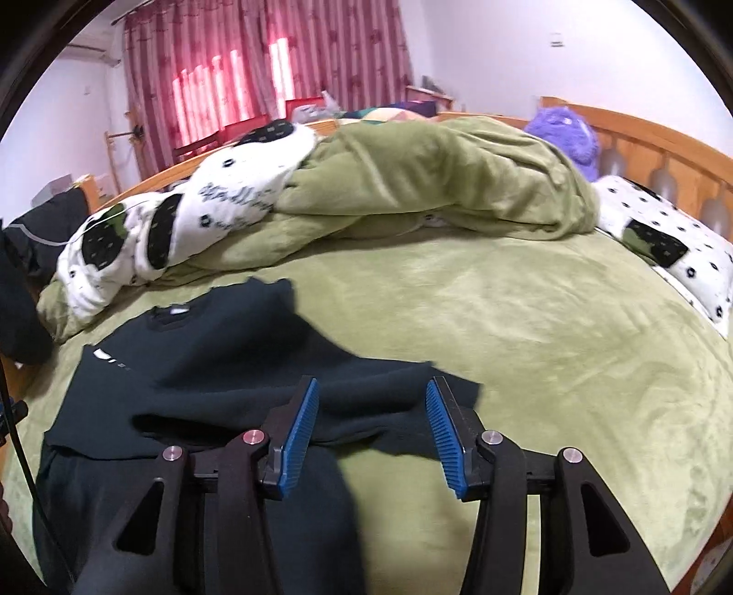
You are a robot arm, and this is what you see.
Operator: Find the depth of the surface at (604, 363).
Robot: about 25.8cm
Operator: Compared with the surface at (287, 144), is the surface at (263, 308) farther from the camera? (Y/N)
Robot: N
Operator: What is the depth value of the surface at (591, 176)?
Robot: about 72.9cm
